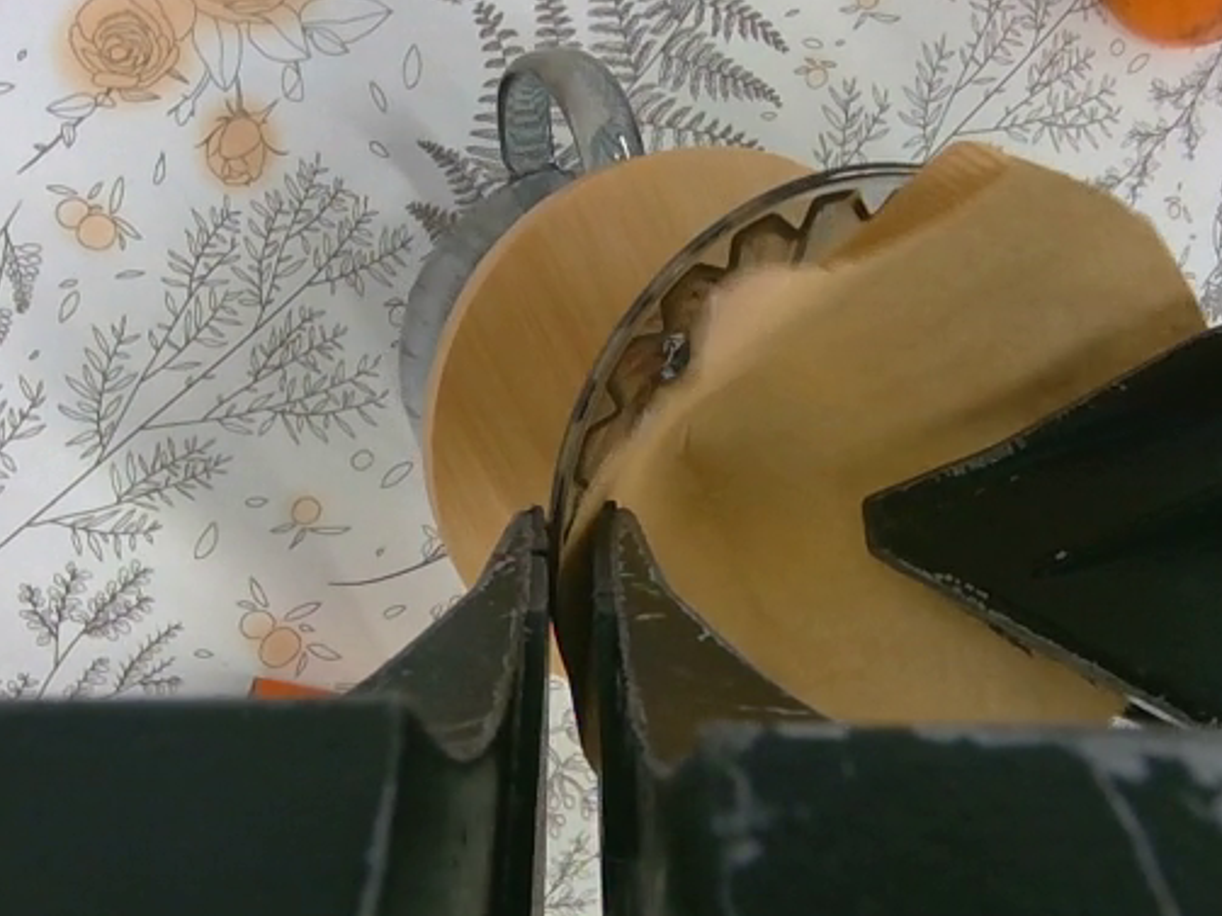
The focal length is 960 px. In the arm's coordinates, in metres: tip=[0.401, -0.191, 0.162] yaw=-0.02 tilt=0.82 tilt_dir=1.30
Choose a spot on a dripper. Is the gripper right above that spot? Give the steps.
Dripper: at (513, 348)
Spot straight below the gripper: (528, 499)
Error right in the picture ≈ -0.003 m
Error up in the picture ≈ 0.029 m
Picture right, in the arm's axes = (cos(yaw), sin(yaw)) = (cos(-0.02), sin(-0.02)) = (1.000, -0.020)
Picture up, in the arm's axes = (-sin(yaw), cos(yaw)) = (0.020, 1.000)
Move = error right · picture right + error up · picture up = -0.003 · (1.000, -0.020) + 0.029 · (0.020, 1.000) = (-0.002, 0.029) m
Target = tip + move = (0.401, -0.191) + (-0.002, 0.029) = (0.399, -0.162) m
Length of the move = √((-0.002)² + 0.029²) = 0.029 m
Lined up (within 0.02 m)? 0.029 ≥ 0.02, so no
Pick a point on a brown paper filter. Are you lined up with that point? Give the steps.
Brown paper filter: at (938, 409)
Spot straight below the gripper: (528, 499)
Error right in the picture ≈ 0.068 m
Error up in the picture ≈ 0.018 m
Picture right, in the arm's axes = (cos(yaw), sin(yaw)) = (cos(-0.02), sin(-0.02)) = (1.000, -0.020)
Picture up, in the arm's axes = (-sin(yaw), cos(yaw)) = (0.020, 1.000)
Move = error right · picture right + error up · picture up = 0.068 · (1.000, -0.020) + 0.018 · (0.020, 1.000) = (0.068, 0.017) m
Target = tip + move = (0.401, -0.191) + (0.068, 0.017) = (0.469, -0.174) m
Length of the move = √(0.068² + 0.017²) = 0.070 m
Lined up (within 0.02 m)? 0.070 ≥ 0.02, so no
